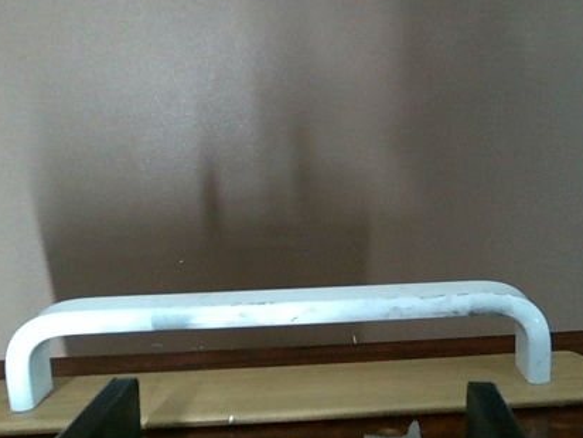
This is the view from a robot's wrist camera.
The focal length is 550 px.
What is the direct line distance between the spot at pixel <353, 257> and the spot at pixel <62, 203> in centimetres? Just the number.
16.0
is the spot at pixel <520, 306> closer than 8.7 centimeters to the camera
No
Depth estimate for the spot at pixel <252, 393>, please. Answer in centimetres. Just the number.
17.3
what is distance of the spot at pixel <62, 203> to the camera
Answer in centimetres. Just the number.
30.6
Looking at this photo, what's the depth of the spot at pixel <239, 118> in centimetres? Just the number.
28.7
does the camera sit more than 30 centimeters from the spot at pixel <37, 346>
No
How far is the spot at pixel <261, 112> away from the spot at pixel <252, 393> in centimetres? Just the number.
15.6
Find the distance between the spot at pixel <261, 112> and the camera. Answer in centimetres. Just the number.
28.6
